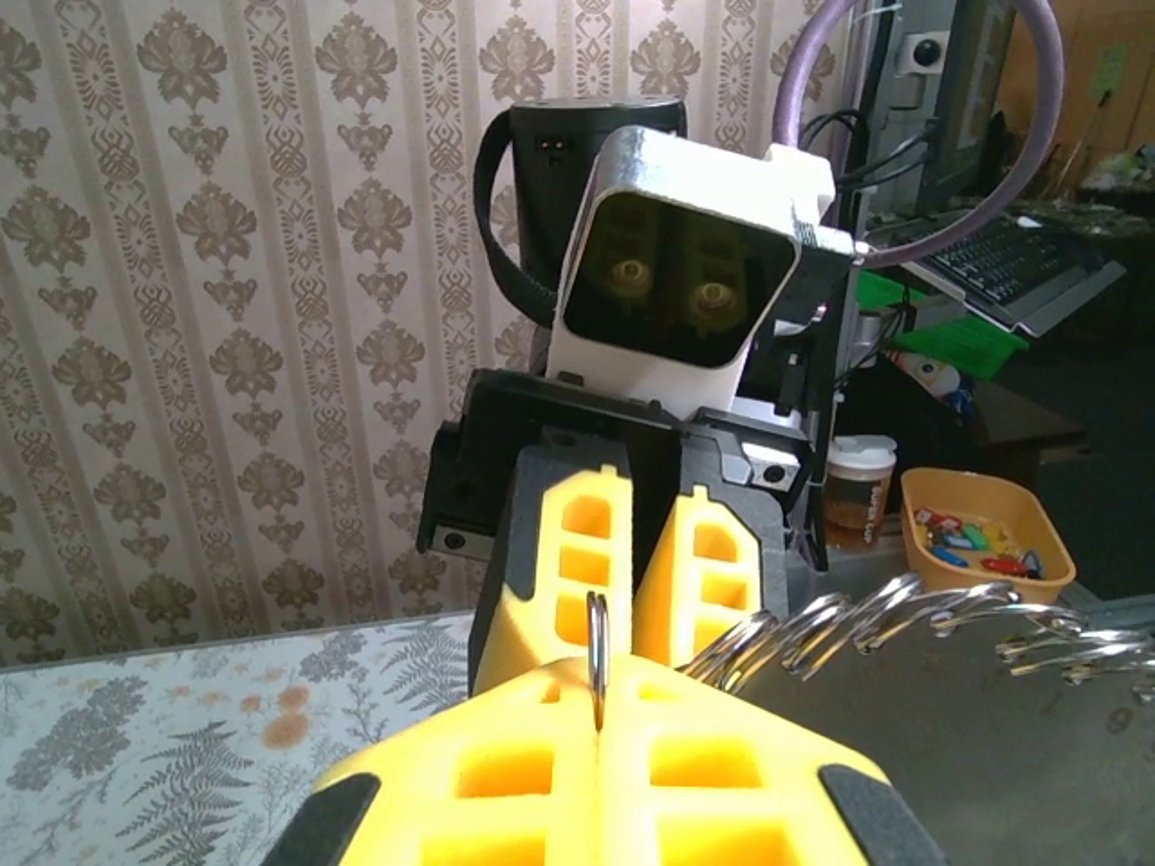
Give me the width of the cup, please.
1: 2.9 inches
2: 5.2 inches
-> 1
How long is the cup at its longest point?
1: 24.4 inches
2: 11.5 inches
3: 51.8 inches
4: 5.4 inches
-> 4
